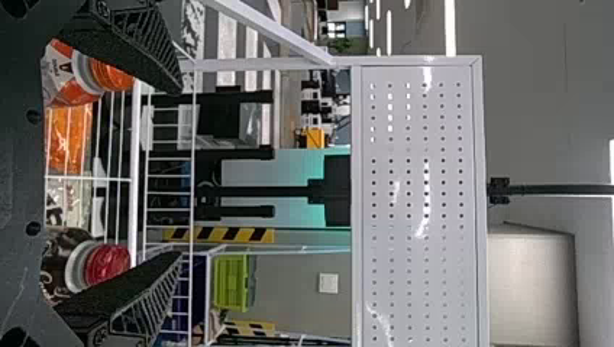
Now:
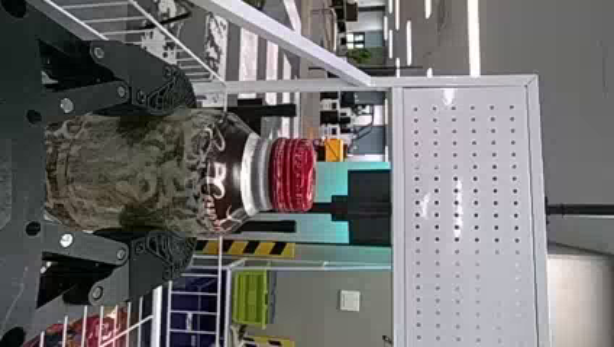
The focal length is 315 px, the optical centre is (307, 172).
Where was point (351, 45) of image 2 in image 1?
[332, 34]
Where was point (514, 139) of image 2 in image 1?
[460, 114]
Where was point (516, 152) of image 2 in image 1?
[461, 125]
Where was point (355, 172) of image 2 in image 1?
[331, 157]
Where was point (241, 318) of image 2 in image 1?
[221, 303]
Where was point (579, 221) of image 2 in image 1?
[542, 204]
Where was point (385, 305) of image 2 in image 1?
hidden
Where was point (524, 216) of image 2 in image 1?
[468, 182]
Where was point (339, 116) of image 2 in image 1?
[320, 106]
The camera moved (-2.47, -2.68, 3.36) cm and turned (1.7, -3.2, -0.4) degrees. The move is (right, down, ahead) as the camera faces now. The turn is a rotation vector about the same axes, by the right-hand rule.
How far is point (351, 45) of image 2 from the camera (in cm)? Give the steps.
Same point in image 1: (332, 34)
Lens distortion: small
Corrected for the turn = (332, 34) rotated by (-1.7, 3.2, 0.4) degrees = (350, 44)
Parallax in x = 350 - 351 = -1 px, too small to triangulate
Depth: about 1056.3 cm
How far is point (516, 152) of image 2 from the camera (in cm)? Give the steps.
Same point in image 1: (461, 125)
Lens distortion: small
Corrected for the turn = (461, 125) rotated by (-1.7, 3.2, 0.4) degrees = (483, 134)
Parallax in x = 483 - 516 = -33 px
Pixels from centre = 483 - 307 = 176 px
Depth = (focal length * move right - pixels from centre * move ahead) / parallax = (315 * (-2.47) - 176 * 3.36) / (-33) = (-778.05 - 591.36) / (-33) = -1369.41 / (-33) = 41.5 cm
